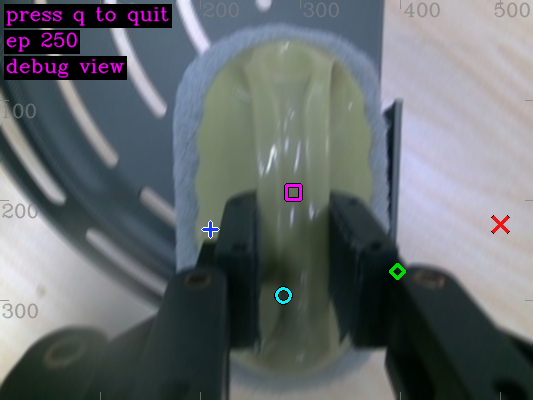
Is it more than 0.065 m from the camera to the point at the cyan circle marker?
Yes.

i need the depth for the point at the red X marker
About 0.200 m.

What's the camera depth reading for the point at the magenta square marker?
About 0.093 m.

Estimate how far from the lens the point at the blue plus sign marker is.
About 0.116 m.

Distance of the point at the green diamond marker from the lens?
About 0.075 m.

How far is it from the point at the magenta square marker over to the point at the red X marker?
About 0.162 m.

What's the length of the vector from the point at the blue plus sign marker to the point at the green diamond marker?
About 0.061 m.

